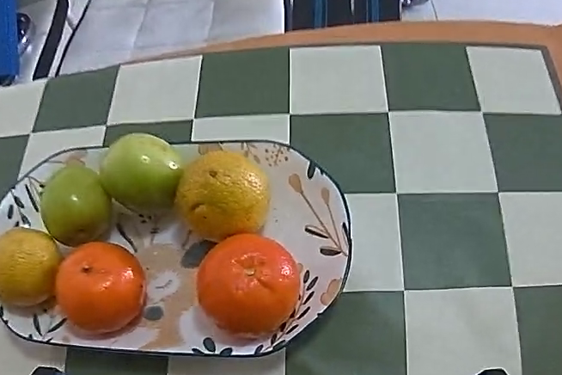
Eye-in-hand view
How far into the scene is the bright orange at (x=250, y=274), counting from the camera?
12.3 in.

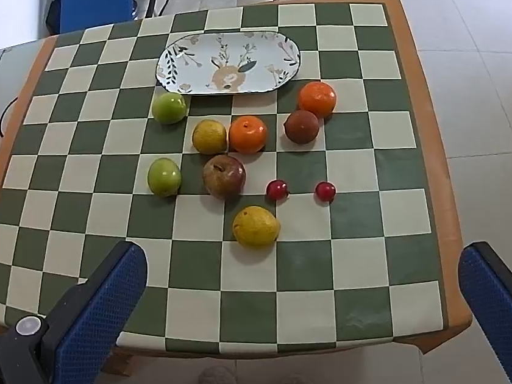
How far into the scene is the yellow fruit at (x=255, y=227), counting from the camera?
19.7 in.

